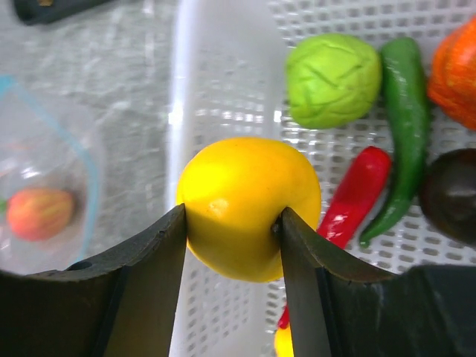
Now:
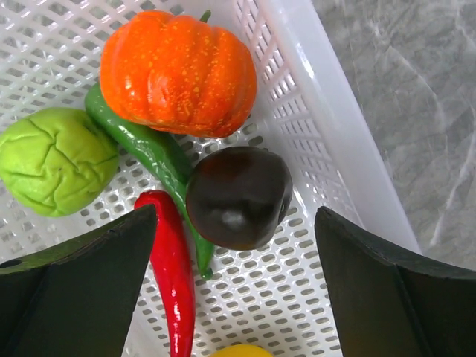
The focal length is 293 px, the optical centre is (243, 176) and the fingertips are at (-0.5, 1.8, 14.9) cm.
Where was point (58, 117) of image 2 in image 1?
[370, 48]
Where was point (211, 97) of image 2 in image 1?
out of view
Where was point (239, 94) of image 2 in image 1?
out of view
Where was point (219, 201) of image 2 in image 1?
out of view
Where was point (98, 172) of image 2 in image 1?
[362, 109]
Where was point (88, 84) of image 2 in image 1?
[389, 34]
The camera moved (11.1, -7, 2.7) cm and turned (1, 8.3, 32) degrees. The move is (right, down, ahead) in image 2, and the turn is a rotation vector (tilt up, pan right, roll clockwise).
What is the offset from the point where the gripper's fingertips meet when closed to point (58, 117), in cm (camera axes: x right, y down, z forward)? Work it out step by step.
Same point in image 1: (370, 48)
Lens distortion: small
With the camera's turn undone = (370, 48) rotated by (-1, -8.3, -32) degrees = (243, 23)
Shift in x = 243 − 58 = 185 px
Pixels from centre = 243 − 243 = 0 px
Depth = (focal length × move right − pixels from centre × move ahead) / shift = (293 × 11.1 − 0 × 2.7) / 185 = (3252.3 − 0) / 185 = 3252.3 / 185 = 17.6 cm
Right of the camera ≈ -11.3 cm
Down from the camera ≈ -3.6 cm
Offset = (right, down, depth) − fingertips = (-11.3, -3.6, 17.6) − (-0.5, 1.8, 14.9) = (-10.8, -5.4, 2.7) cm
Is that point where the fingertips would close? no
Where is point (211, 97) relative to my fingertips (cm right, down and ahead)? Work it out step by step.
Same point in image 1: out of view, so can't triangulate
Depth by eye ≈ 13.3 cm
Right of the camera = (x − centre x) × depth / focal length = (211 − 243) × 13.3 / 293 = -1.5 cm
Down from the camera = (y − centre y) × depth / focal length = (97 − 176) × 13.3 / 293 = -3.6 cm
Offset = (right, down, depth) − fingertips = (-1.5, -3.6, 13.3) − (-0.5, 1.8, 14.9) = (-1.0, -5.4, -1.6) cm
Is that point where the fingertips would close? no
